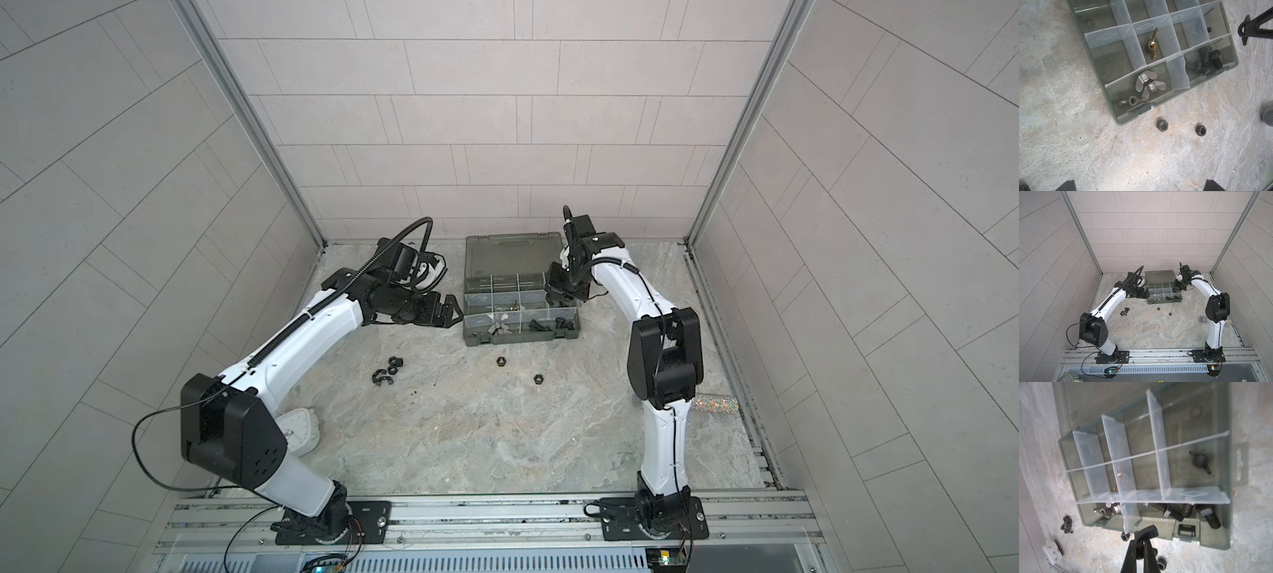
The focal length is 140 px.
To aim the arm at the brass-coloured winged nut at (1152,45), jog it 2.9 centimetres to the right and 6.0 centimetres up.
With respect to the gripper tips, the lateral displacement of the stubby black screws at (1205,61) is 15.3 centimetres to the right.
Measured along the approach axis, the fingertips are short of the stubby black screws at (1205,61) by 26.9 centimetres.
